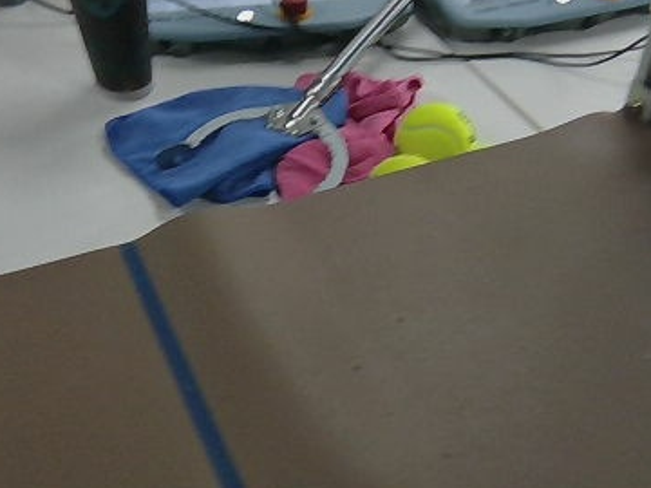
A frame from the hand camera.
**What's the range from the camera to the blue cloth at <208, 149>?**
0.705 meters.

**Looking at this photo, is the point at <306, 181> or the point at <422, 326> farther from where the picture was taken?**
The point at <306, 181>.

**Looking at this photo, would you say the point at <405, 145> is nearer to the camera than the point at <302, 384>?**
No.

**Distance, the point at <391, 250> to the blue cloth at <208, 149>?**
0.233 meters.

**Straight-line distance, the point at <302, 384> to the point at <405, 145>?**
0.322 meters.

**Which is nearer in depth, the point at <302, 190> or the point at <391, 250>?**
The point at <391, 250>.

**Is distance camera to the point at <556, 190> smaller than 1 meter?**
Yes.

